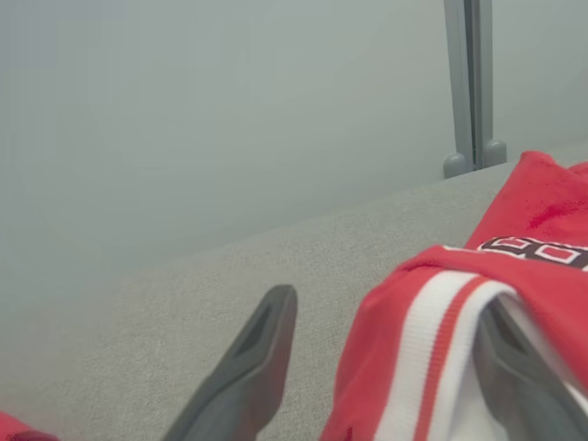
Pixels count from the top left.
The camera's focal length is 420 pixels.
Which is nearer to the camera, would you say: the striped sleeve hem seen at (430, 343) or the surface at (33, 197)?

the striped sleeve hem seen at (430, 343)

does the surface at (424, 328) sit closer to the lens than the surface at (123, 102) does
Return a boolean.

true

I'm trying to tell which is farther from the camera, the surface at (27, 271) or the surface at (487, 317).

the surface at (27, 271)

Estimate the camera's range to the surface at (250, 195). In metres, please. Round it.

0.69 m

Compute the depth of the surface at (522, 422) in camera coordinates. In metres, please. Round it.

0.06 m

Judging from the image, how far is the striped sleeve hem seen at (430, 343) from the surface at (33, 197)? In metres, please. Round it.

0.70 m

